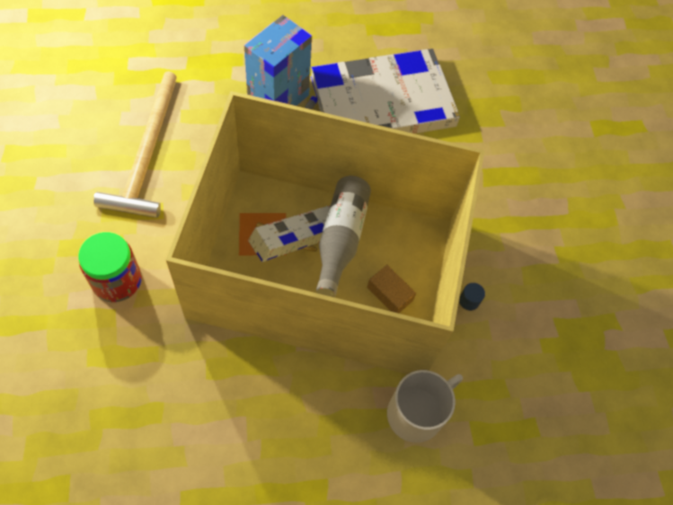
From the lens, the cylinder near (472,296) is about 1.20 metres away.
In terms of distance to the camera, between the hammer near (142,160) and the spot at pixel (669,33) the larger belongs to the spot at pixel (669,33).
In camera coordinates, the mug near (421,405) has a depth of 1.14 metres.
